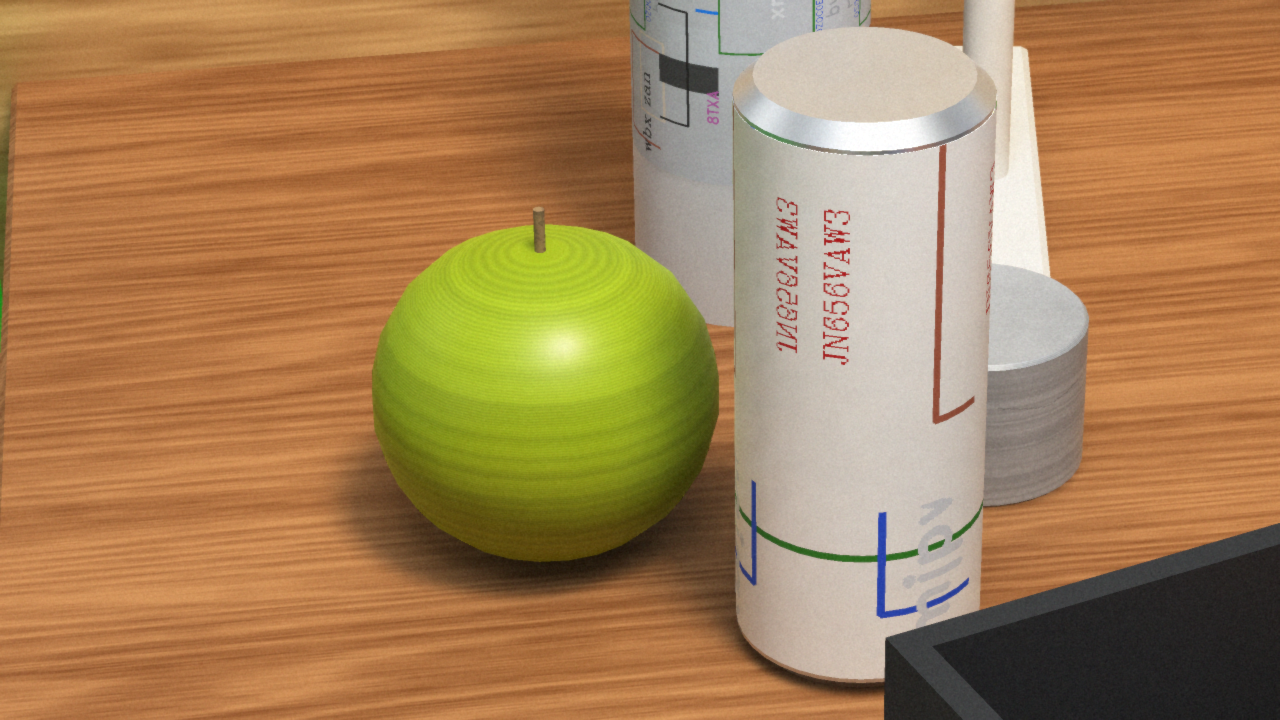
Prompt: Is the breadth of the can located at (859,343) smaller than 5 inches?
Options: Yes | No
Response: Yes

Prompt: What's the camera depth reading for the can located at (859,343)?
Options: 28 inches | 44 inches | 18 inches | 69 inches
Response: 28 inches

Prompt: Need the can located at (859,343)'s length.
Options: 5 inches | 12 inches | 3 inches
Response: 5 inches

